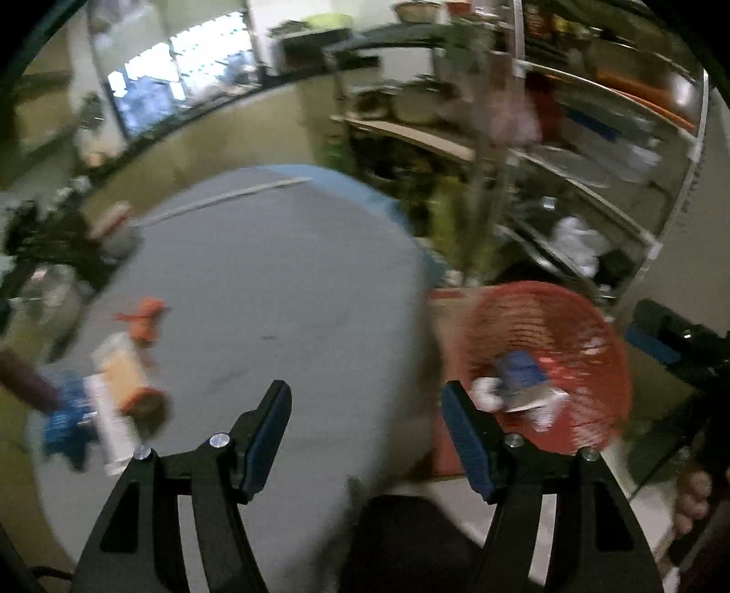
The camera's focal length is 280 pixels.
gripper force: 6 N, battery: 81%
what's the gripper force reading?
6 N
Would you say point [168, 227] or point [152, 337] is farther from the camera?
point [168, 227]
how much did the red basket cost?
i can't tell what the basket cost from a photo.
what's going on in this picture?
a two-fingered gripper is held over a grey table with a few small items on it, next to a red basket on the floor and metal shelves full of kitchen stuff.
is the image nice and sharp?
no, it's pretty blurry
